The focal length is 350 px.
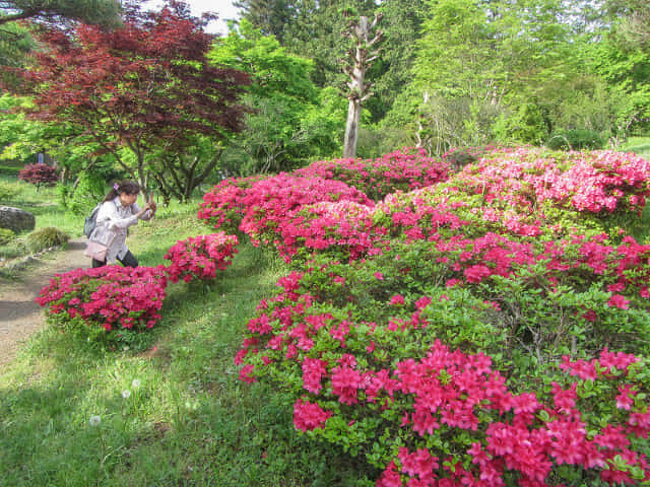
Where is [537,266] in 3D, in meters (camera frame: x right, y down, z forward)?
(1.28, 0.14, 2.11)

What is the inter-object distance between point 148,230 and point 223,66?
4.94 meters

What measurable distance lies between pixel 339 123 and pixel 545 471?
42.9ft

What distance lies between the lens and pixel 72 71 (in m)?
6.46

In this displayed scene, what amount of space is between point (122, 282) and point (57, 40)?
614 centimetres

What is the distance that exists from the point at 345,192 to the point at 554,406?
4.05 meters

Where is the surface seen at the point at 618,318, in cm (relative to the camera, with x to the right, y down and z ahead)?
(141, 36, 169)

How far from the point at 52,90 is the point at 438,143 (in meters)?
15.9

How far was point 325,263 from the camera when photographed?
261cm

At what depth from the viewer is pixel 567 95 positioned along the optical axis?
1792 centimetres

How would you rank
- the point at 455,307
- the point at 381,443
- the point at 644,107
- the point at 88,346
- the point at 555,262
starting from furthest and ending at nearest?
the point at 644,107 → the point at 88,346 → the point at 555,262 → the point at 455,307 → the point at 381,443

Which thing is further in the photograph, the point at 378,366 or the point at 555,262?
the point at 555,262

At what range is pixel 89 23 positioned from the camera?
526 centimetres

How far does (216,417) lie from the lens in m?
2.24

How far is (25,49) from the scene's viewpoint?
7.45 m

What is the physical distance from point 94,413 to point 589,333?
3153 millimetres

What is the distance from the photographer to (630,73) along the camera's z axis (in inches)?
883

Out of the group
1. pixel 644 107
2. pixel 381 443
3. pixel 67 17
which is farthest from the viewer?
pixel 644 107

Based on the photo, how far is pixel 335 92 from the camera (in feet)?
60.8

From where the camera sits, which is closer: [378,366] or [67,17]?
[378,366]

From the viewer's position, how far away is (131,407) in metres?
2.40

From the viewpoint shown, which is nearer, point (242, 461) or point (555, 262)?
point (242, 461)

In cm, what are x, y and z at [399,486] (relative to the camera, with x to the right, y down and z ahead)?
(28, 91, 132)
